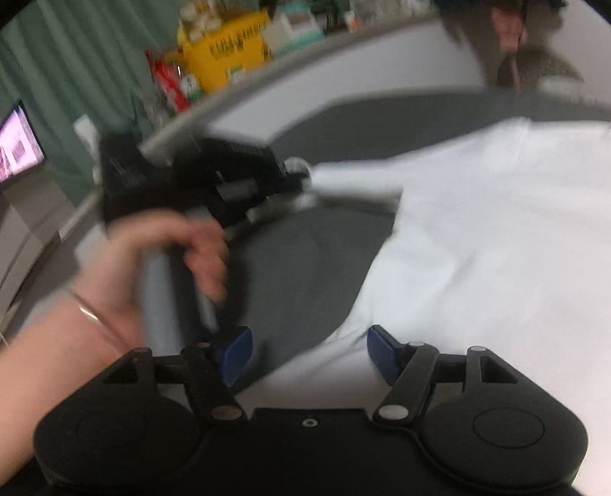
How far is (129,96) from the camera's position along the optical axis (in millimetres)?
752

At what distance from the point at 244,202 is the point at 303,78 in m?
0.466

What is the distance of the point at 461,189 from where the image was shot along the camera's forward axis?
189 millimetres

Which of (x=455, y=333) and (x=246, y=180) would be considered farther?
(x=246, y=180)

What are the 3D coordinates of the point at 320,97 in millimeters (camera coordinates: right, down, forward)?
(24, -391, 582)

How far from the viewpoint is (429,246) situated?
167 mm

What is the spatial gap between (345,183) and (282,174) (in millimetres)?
57

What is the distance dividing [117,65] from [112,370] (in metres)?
1.170

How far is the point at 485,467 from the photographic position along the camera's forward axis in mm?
35

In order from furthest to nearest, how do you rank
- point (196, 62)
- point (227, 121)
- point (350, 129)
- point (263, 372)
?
point (196, 62), point (227, 121), point (350, 129), point (263, 372)

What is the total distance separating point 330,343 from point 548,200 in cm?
17.7

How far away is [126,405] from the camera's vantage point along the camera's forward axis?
0.168ft

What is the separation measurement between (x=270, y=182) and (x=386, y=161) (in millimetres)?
117

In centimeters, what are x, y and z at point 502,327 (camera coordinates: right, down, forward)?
(9.1, 2.9, 11.1)

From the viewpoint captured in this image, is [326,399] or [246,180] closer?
[326,399]

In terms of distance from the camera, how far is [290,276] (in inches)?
8.14

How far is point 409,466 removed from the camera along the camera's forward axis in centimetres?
4.0

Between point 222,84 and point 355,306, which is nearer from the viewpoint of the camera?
point 355,306

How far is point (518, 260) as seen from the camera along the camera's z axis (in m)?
0.129

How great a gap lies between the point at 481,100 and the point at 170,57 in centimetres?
98.4

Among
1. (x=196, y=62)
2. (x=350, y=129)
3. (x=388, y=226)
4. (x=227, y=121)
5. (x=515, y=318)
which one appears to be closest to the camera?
(x=515, y=318)

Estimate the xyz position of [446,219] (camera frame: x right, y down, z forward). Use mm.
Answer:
(92, -32, 176)

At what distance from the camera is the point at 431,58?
0.763 metres
